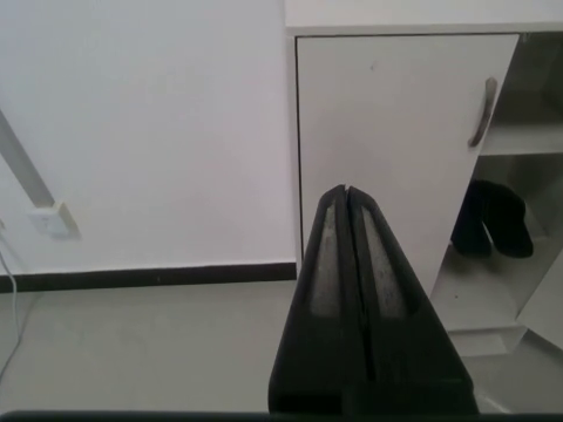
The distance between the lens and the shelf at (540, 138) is 588mm.
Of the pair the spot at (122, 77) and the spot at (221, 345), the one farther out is the spot at (221, 345).
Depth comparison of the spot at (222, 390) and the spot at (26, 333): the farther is the spot at (26, 333).
